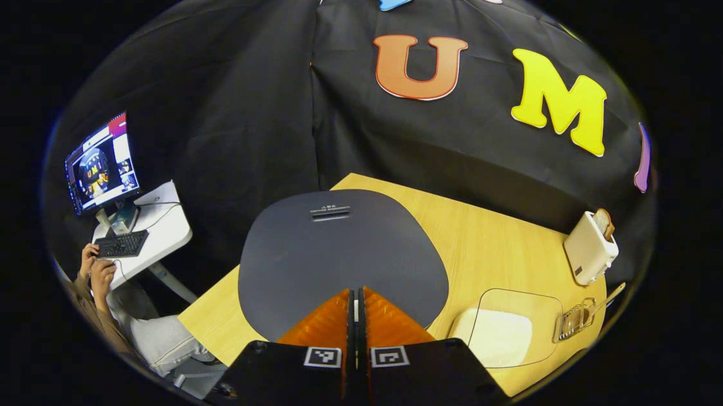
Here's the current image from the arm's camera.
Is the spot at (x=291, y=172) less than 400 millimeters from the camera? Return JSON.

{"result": false}

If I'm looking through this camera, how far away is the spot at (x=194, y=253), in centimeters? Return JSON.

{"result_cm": 72.9}

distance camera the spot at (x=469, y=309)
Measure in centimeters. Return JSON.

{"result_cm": 26.8}

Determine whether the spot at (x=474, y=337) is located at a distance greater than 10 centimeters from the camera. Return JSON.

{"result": true}

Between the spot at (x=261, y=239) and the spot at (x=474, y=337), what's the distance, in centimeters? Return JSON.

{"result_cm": 34.7}

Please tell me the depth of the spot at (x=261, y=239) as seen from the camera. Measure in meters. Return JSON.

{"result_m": 0.194}

